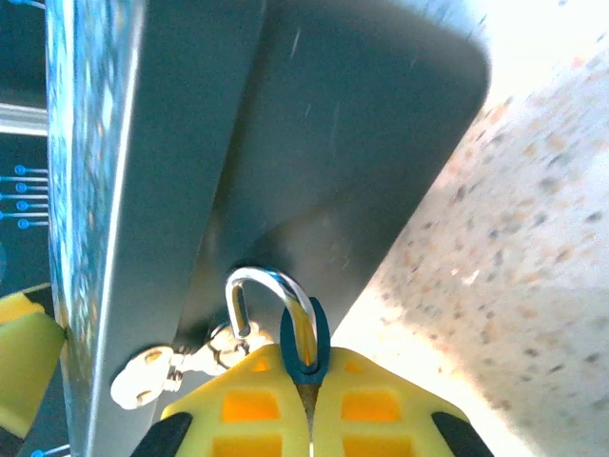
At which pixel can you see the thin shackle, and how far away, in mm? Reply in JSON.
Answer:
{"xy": [270, 286], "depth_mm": 76}

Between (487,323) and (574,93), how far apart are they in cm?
5.1

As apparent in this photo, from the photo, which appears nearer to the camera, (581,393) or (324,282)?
(581,393)

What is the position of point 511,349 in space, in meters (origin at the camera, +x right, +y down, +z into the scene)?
(0.046, 0.026, 0.082)

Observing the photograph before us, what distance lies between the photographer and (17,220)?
719 millimetres

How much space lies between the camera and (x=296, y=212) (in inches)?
3.10

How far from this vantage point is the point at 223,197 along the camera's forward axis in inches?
2.63

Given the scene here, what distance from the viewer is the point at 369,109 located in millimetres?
70

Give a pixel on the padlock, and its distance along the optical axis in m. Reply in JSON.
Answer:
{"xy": [305, 342], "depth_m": 0.078}

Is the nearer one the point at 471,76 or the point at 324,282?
the point at 471,76

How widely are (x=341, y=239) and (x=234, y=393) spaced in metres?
0.043

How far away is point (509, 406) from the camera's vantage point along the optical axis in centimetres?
8.3

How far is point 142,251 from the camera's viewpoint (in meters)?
0.063

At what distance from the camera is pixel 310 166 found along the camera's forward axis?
0.072 metres

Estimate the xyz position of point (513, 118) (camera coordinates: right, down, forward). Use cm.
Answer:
(4.5, -2.5, 8.0)

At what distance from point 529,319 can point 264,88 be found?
71 millimetres

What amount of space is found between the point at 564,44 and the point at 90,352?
11.6 centimetres

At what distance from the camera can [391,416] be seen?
0.218ft
